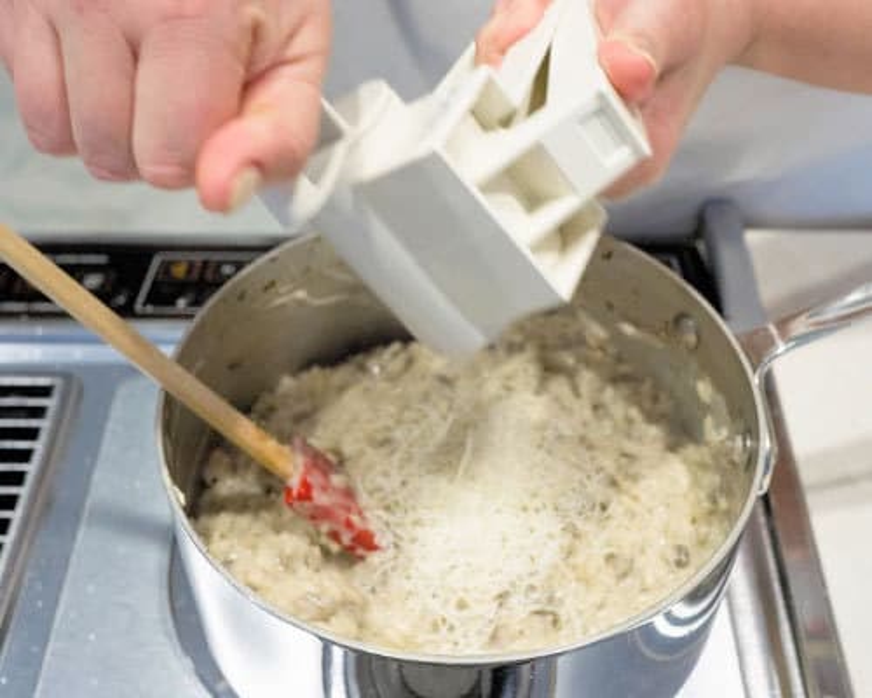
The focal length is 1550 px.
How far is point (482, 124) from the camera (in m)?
0.580
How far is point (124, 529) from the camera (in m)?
0.741
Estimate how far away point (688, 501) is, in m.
0.740
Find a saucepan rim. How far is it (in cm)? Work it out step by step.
Pixel: (517, 655)
Edge pixels: (166, 492), (752, 503)
Span in the image = √((752 - 166)² + (503 - 492)²) = 586 px
Real span ≈ 22.7 cm
Distance from the camera = focal length · real span / span in the image = 1550 · 22.7 / 586 = 60.0 cm
